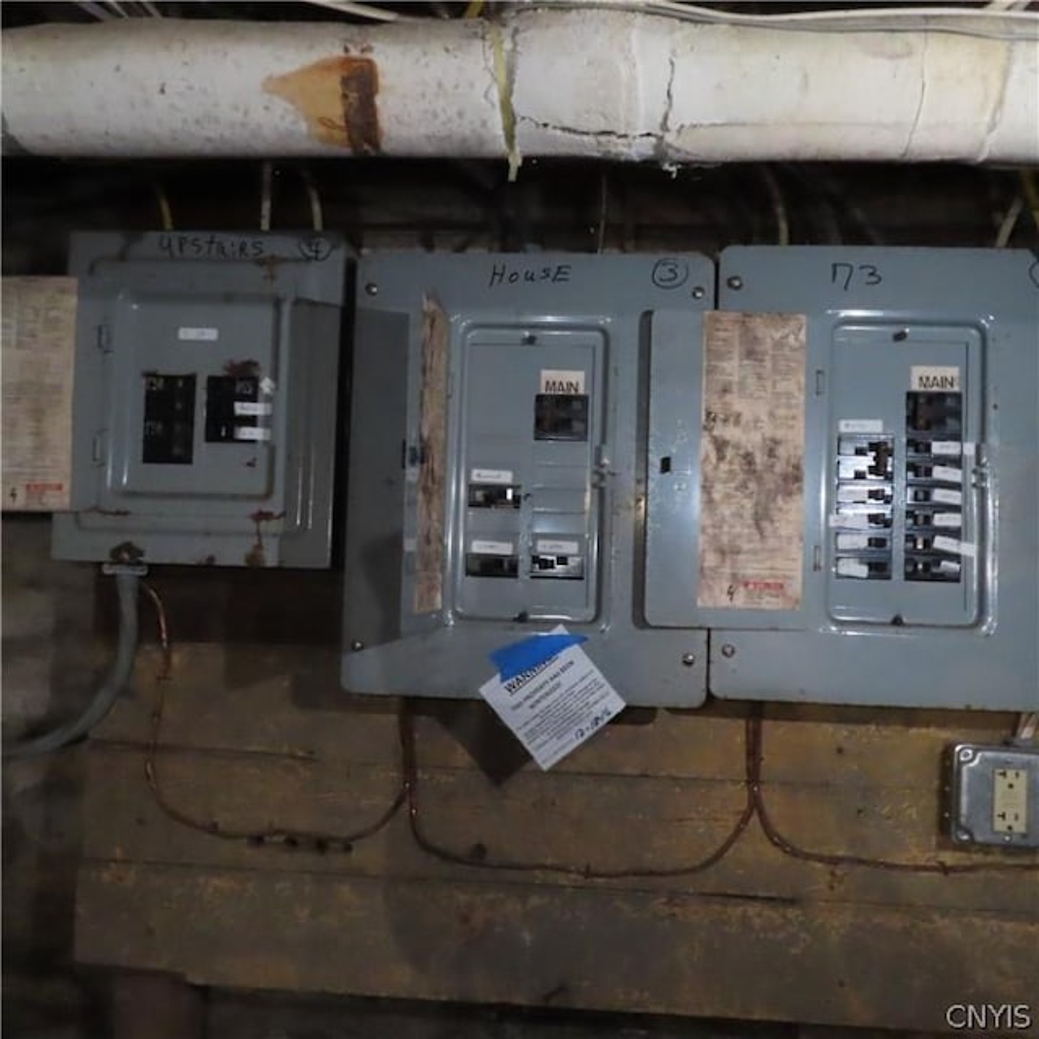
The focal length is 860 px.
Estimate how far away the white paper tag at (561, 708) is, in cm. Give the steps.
Edges: (512, 643), (587, 740)
Actual span: about 16.5 cm
Span in pixels = sqrt((587 - 512)^2 + (740 - 643)^2) = 123 px
Distance from the camera = focal length * actual span / span in pixels = 860 * 16.5 / 123 = 115.4 cm
